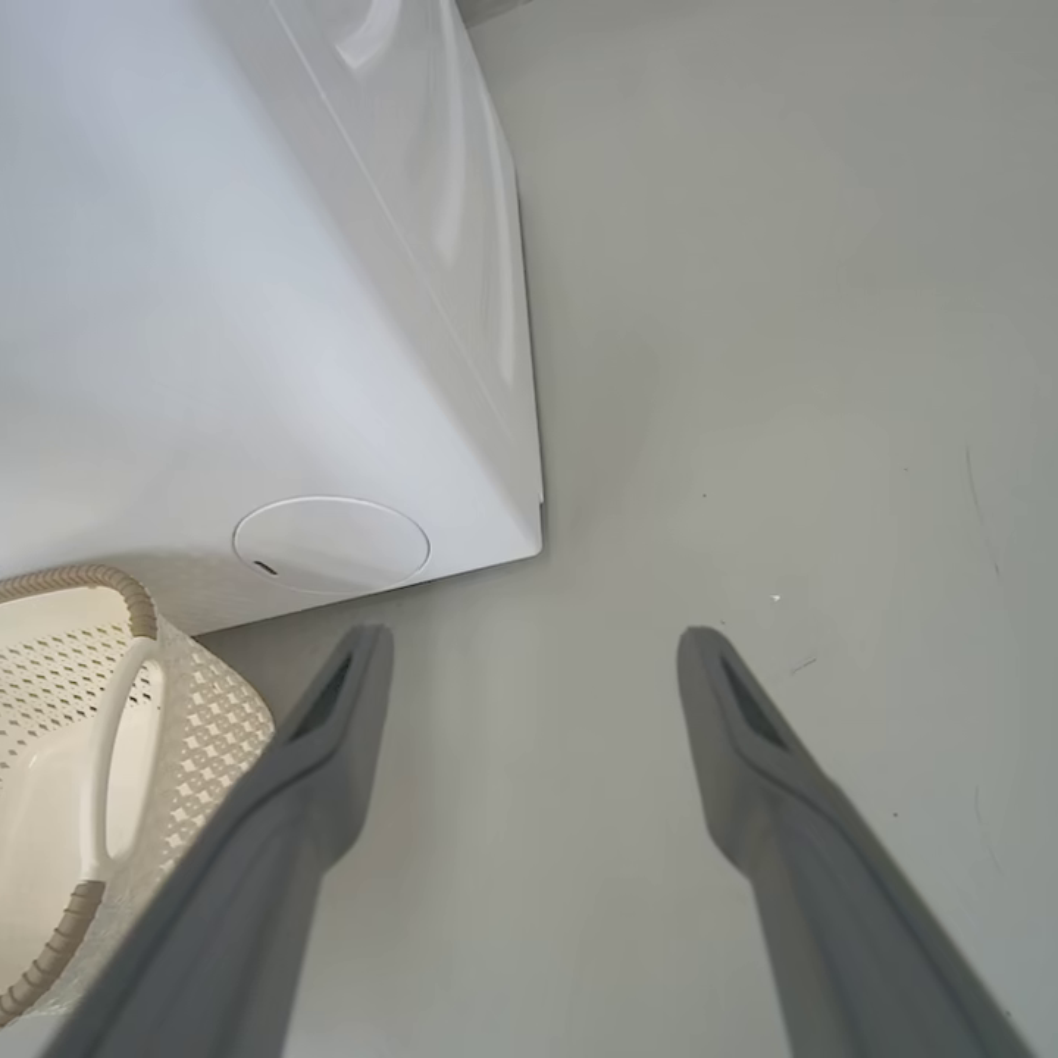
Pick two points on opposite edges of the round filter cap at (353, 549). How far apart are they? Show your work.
Physical size ≈ 11.0 cm
Edges: (238, 524), (424, 565)
Size in the image = sqrt((424 - 238)^2 + (565 - 524)^2) = 190 px
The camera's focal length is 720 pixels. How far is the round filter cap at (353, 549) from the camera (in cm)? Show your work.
Distance = focal length * physical size / size in the image = 720 * 11.0 / 190 = 41.7 cm
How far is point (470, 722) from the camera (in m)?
0.416
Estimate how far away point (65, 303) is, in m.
0.253
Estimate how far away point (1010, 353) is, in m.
0.407
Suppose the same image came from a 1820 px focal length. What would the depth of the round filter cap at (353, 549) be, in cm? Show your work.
Distance = focal length * physical size / size in the image = 1820 * 11.0 / 190 = 105.4 cm
